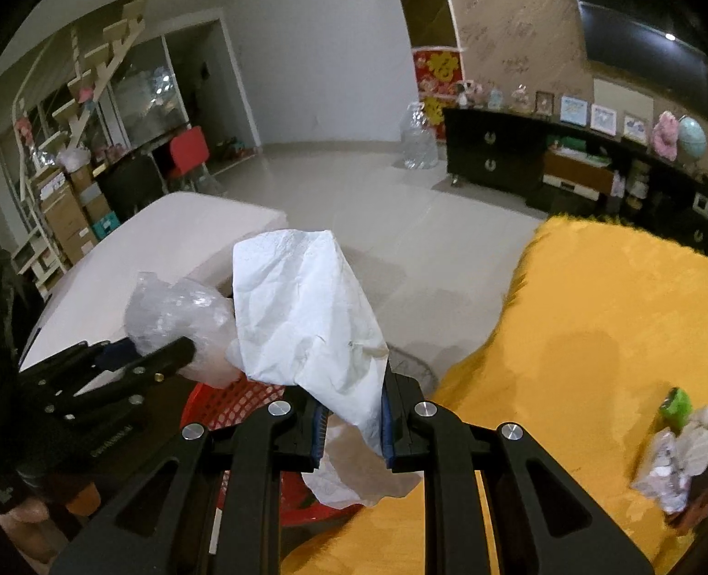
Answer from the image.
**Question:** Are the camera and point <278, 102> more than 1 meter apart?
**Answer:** Yes

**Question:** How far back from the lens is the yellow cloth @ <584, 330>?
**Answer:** 0.224 meters

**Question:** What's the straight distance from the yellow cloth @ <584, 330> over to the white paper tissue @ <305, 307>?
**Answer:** 0.293 meters

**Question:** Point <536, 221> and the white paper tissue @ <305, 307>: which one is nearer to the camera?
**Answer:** The white paper tissue @ <305, 307>

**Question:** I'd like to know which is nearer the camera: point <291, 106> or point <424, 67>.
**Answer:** Point <424, 67>

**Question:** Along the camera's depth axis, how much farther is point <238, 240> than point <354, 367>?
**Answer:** 0.370 meters

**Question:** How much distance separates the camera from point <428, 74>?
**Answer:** 1.379 meters

